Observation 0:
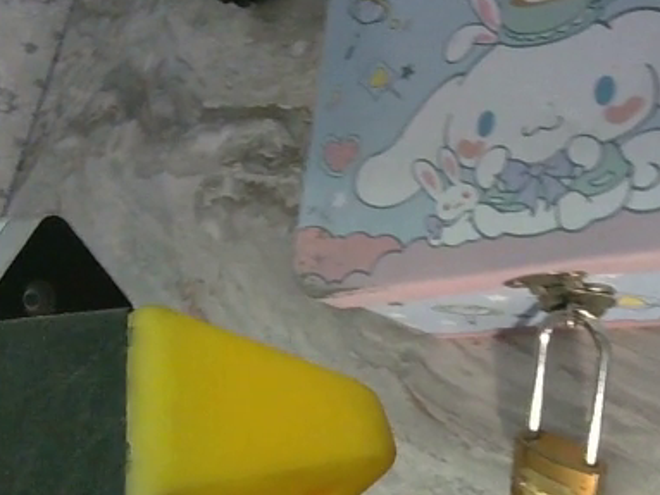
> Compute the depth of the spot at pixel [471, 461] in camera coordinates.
24.1 cm
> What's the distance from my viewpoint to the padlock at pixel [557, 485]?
19.8 cm
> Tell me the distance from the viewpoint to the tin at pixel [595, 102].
16.9 cm
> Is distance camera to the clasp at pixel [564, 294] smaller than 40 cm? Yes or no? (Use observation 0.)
yes
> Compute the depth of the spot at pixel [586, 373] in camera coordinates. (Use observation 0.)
22.2 cm
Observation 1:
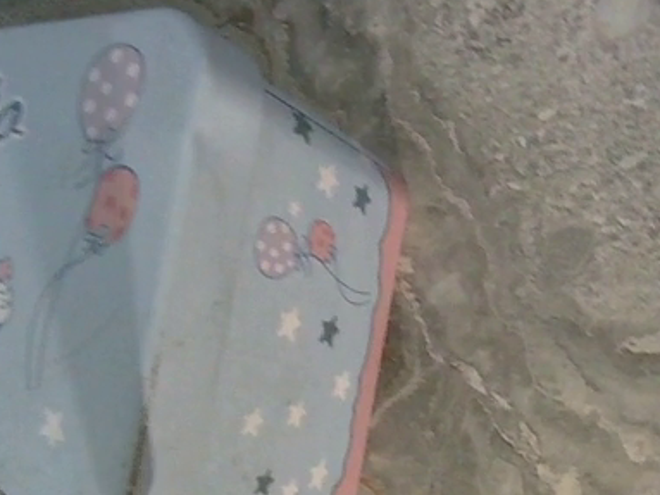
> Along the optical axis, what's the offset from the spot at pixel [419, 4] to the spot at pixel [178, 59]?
-7.1 cm
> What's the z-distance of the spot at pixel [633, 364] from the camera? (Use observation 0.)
21.1 cm
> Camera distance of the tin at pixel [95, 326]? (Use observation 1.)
10.9 cm
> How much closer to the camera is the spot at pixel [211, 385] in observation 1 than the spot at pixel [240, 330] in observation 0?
24.5 cm
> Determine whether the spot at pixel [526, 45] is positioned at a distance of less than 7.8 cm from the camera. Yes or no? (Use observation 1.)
no
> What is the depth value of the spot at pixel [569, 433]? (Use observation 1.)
13.5 cm
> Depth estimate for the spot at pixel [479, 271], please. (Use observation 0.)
17.7 cm
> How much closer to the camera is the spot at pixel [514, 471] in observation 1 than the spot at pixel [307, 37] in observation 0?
26.0 cm
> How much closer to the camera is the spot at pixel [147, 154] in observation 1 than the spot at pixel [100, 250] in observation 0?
38.4 cm
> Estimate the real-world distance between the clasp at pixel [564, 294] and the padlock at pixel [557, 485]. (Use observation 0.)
6.3 cm
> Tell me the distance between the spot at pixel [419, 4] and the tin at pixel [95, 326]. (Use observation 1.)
12.0 cm
